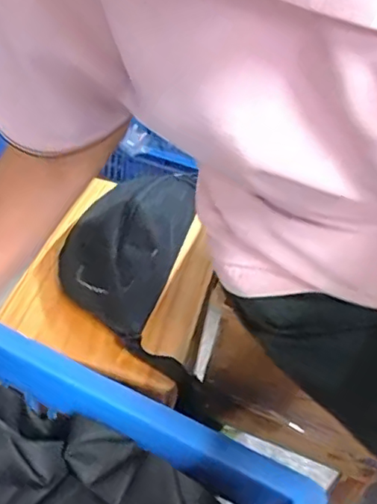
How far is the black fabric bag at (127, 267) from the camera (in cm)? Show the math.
Opposite edges: (192, 174), (114, 331)
Real size ≈ 22.2 cm
Size in the image = sqrt((192 - 114)^2 + (331 - 174)^2) = 175 px
Focal length ≈ 570 px
Depth = focal length * real size / size in the image = 570 * 22.2 / 175 = 72.3 cm
